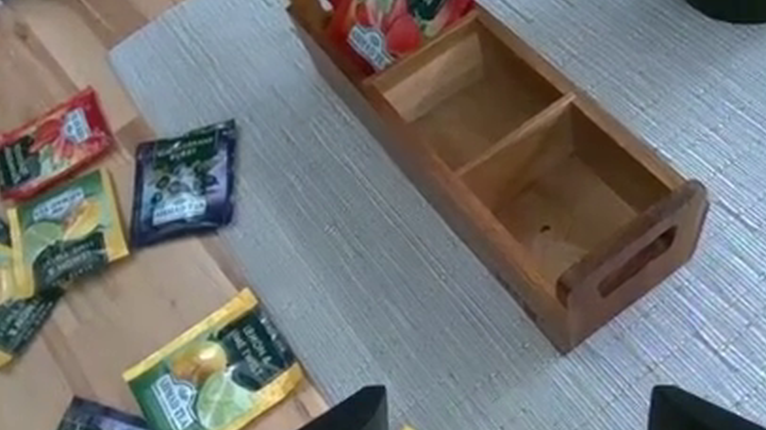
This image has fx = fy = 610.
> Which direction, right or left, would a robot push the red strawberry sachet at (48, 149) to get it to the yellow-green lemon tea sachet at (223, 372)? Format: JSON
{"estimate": "right"}
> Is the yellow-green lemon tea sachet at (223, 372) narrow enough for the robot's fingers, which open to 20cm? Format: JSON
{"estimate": true}
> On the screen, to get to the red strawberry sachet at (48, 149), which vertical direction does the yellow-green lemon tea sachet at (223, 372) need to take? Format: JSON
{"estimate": "up"}
